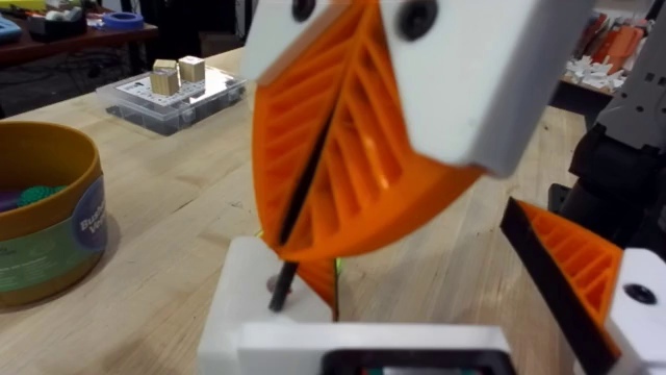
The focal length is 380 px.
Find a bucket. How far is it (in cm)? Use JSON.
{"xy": [47, 224], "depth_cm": 26.4}
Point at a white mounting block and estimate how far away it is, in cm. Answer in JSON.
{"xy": [250, 302], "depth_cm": 13.3}
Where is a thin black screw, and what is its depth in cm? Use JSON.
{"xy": [283, 285], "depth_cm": 14.7}
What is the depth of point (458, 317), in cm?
34.5
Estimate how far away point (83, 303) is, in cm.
30.6
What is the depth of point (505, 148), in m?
0.093
